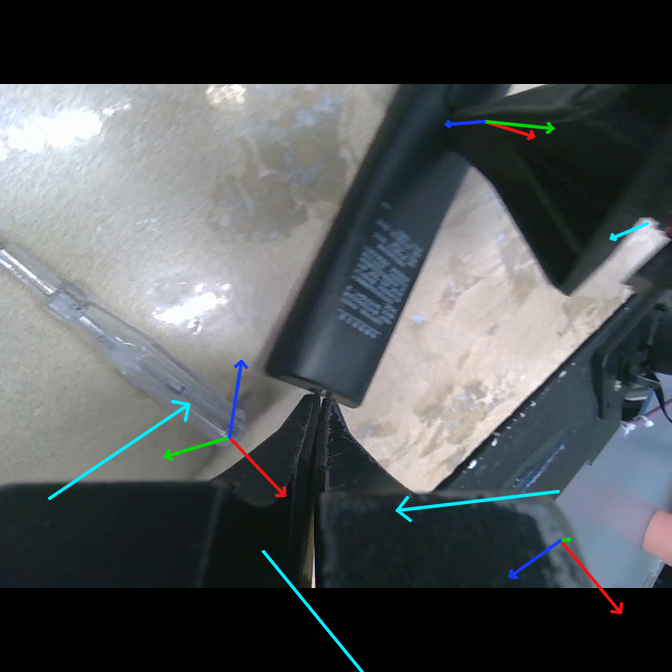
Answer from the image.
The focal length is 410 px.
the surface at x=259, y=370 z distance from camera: 156 mm
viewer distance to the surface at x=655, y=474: 533 mm
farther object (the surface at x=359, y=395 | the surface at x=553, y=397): the surface at x=553, y=397
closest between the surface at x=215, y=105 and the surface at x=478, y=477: the surface at x=215, y=105
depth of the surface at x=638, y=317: 367 mm
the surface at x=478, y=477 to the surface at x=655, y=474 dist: 429 mm
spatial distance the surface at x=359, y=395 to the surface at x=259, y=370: 43 mm
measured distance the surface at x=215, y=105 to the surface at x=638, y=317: 395 mm
